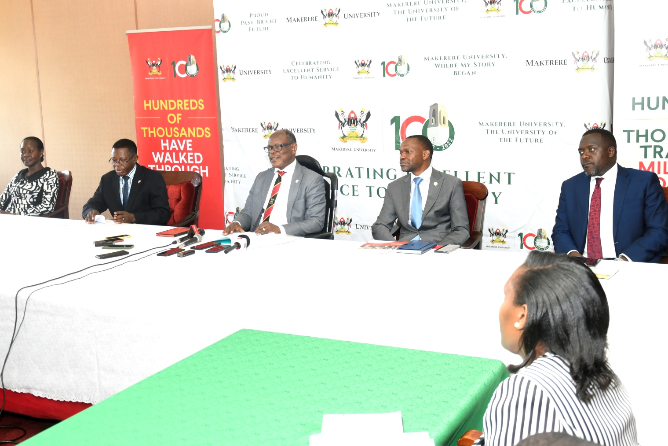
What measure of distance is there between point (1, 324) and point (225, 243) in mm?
1097

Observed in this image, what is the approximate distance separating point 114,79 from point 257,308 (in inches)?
206

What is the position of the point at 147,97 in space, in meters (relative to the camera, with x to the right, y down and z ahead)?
(-1.78, -1.19, 6.06)

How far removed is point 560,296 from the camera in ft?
3.78

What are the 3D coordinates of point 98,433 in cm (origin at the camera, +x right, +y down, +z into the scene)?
(-48, 43, 130)

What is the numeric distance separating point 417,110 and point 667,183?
1.81m

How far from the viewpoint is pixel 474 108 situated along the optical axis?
471 centimetres

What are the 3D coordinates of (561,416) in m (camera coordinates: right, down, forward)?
(0.39, 0.33, 1.08)

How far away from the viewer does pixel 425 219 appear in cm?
381

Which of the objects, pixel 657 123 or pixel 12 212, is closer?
pixel 657 123

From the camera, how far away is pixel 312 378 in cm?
156

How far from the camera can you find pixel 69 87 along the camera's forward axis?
7.12m

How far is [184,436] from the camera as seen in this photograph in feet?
4.25

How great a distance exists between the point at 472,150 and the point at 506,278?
7.89ft

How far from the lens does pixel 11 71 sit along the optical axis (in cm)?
743

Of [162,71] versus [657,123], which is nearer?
[657,123]

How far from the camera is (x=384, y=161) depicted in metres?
5.05

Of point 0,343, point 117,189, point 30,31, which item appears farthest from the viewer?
point 30,31

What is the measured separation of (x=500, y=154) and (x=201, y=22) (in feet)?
10.9

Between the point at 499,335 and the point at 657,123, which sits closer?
the point at 499,335

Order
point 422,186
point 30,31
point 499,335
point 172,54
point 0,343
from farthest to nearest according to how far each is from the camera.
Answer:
point 30,31 → point 172,54 → point 422,186 → point 0,343 → point 499,335

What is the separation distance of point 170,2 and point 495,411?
6094mm

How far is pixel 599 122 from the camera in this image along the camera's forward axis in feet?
14.2
